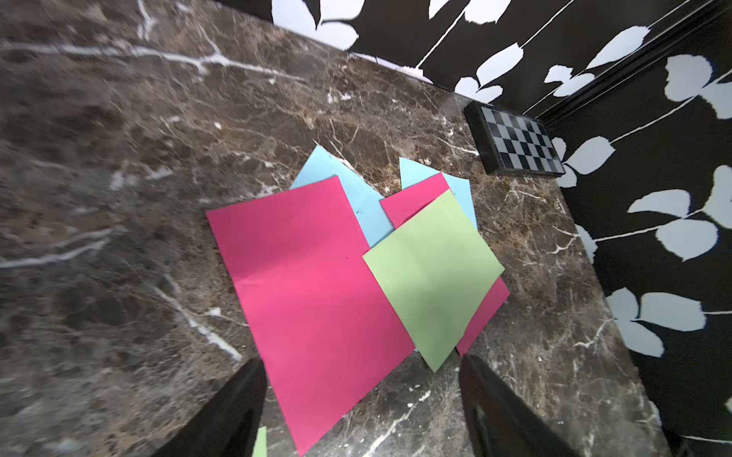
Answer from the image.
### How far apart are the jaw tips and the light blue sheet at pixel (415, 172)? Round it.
approx 0.33 meters

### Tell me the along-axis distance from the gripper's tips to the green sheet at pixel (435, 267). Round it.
0.22 meters in the pointing direction.

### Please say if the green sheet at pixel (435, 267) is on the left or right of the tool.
Right, judging by the image.

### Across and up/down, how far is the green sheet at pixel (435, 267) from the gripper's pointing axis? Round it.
Move the gripper 0.10 meters right and 0.12 meters down.

